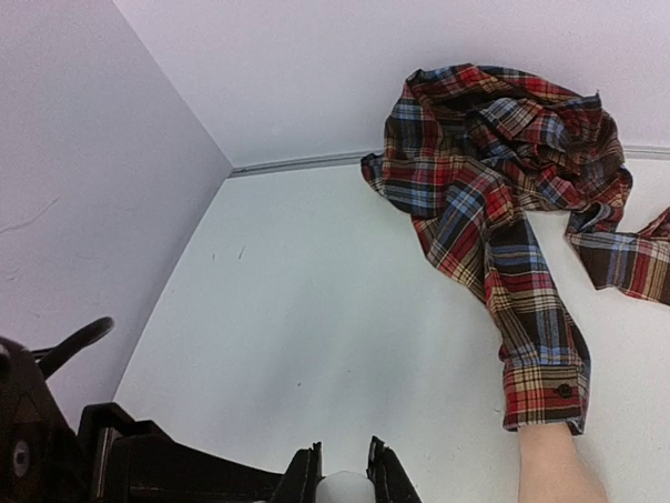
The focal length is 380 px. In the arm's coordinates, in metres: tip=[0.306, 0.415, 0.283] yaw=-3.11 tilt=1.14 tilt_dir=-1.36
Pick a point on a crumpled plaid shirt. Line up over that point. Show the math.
Crumpled plaid shirt: at (499, 157)
Where the gripper would land: (459, 492)
Offset right in the image ~ 0.118 m
Offset up in the image ~ 0.357 m
Image right, in the arm's axes = (cos(yaw), sin(yaw)) = (cos(-3.11), sin(-3.11)) = (-1.000, -0.032)
Image up, in the arm's axes = (-sin(yaw), cos(yaw)) = (0.032, -1.000)
Move = offset right * image right + offset up * image up = 0.118 * (-1.000, -0.032) + 0.357 * (0.032, -1.000) = (-0.107, -0.361) m
Target = tip + move = (0.306, 0.415) + (-0.107, -0.361) = (0.199, 0.054) m
Distance to move = sqrt((-0.107)**2 + (-0.361)**2) = 0.377 m
Lined up before moving (within 0.02 m)? 0.377 >= 0.02, so no
